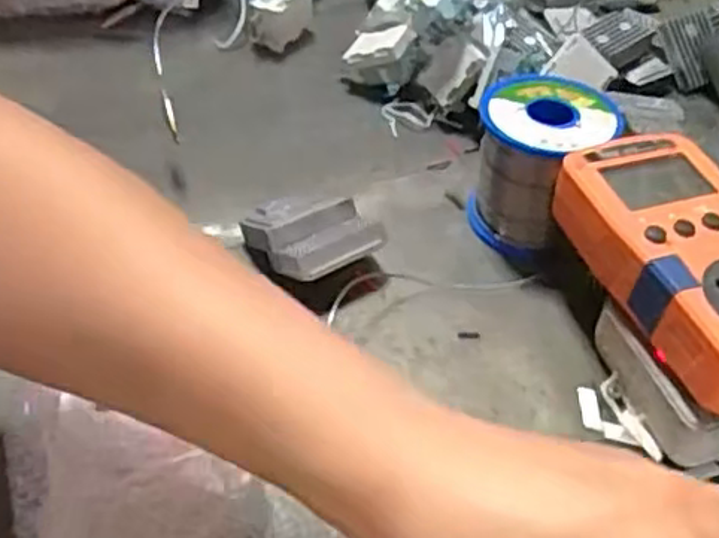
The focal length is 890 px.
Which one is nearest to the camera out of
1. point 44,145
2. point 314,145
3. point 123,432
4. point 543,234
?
point 44,145

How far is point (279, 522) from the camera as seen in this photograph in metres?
0.322

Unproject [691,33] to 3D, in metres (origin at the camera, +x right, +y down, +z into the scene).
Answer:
(0.203, -0.145, 0.525)

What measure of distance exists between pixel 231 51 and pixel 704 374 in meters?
0.354

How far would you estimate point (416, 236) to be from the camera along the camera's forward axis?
0.435 metres

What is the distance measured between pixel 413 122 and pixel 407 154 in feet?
0.099

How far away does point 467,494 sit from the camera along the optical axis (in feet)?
0.716

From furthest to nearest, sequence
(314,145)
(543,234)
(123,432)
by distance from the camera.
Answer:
(314,145)
(543,234)
(123,432)

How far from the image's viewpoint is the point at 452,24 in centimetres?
47.8

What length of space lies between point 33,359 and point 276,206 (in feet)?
0.538

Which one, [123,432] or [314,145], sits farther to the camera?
[314,145]

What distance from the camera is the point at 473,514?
21.5cm

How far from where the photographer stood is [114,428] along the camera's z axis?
32.9 centimetres

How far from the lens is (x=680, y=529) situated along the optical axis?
0.683ft

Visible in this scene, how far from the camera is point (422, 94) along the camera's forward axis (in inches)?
20.08

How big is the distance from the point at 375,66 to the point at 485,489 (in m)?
0.336

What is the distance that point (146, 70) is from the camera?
1.738 ft

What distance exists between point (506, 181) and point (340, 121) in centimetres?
12.5

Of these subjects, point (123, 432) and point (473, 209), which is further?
point (473, 209)

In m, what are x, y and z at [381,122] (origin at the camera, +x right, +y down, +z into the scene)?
(0.013, -0.082, 0.504)

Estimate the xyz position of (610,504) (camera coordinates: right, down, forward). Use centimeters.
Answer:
(6.2, 5.8, 21.4)
